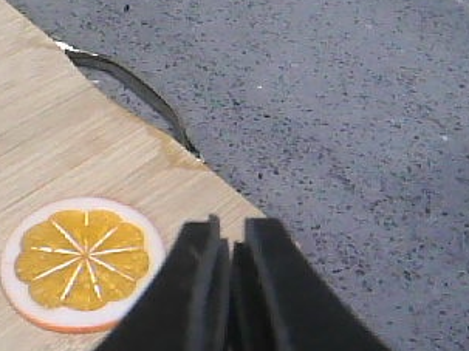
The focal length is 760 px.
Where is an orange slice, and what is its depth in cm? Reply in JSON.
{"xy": [79, 260], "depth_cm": 27.7}
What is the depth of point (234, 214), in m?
0.30
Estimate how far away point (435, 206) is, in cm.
33.7
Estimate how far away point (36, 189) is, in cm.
30.4
